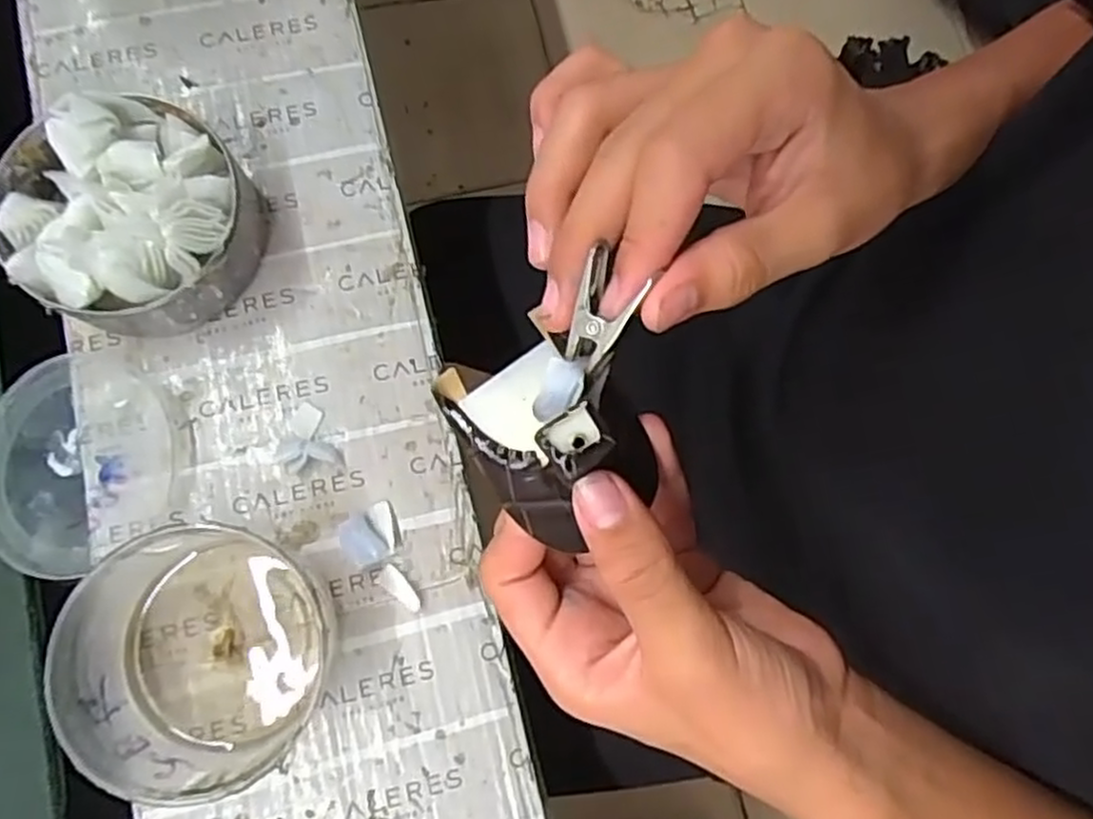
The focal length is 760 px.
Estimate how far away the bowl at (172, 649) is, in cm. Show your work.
Edges: (44, 666), (330, 666)
Real span: about 13.8 cm
Span in the image = 330 - 44 = 286 px
Depth = focal length * real span / span in the image = 760 * 13.8 / 286 = 36.7 cm
